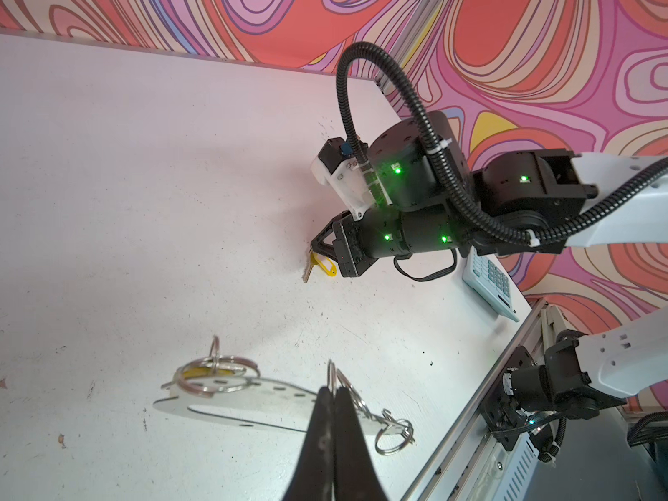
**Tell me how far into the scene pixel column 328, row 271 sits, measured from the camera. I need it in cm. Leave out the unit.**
42.3

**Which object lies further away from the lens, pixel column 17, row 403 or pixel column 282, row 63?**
pixel column 282, row 63

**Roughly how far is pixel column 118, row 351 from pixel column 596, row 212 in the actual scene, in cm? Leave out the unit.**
42.7

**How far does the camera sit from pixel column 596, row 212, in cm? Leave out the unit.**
21.2

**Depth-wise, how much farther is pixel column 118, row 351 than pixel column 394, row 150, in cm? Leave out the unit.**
3.9

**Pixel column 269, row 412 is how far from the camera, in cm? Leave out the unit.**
30.7

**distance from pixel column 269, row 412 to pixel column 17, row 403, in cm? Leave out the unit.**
20.8

